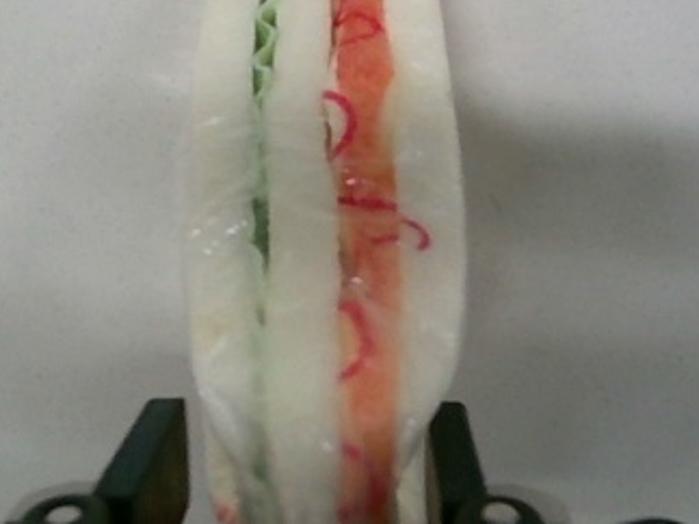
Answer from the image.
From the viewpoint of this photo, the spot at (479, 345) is 229 mm away.
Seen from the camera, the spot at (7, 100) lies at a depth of 211 mm.
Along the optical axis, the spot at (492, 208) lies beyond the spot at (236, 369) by 78 mm.
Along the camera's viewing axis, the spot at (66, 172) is 217 mm out.
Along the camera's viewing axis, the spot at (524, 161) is 211 mm out.
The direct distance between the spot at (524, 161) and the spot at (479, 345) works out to 52 mm.
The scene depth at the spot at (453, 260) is 140 mm.
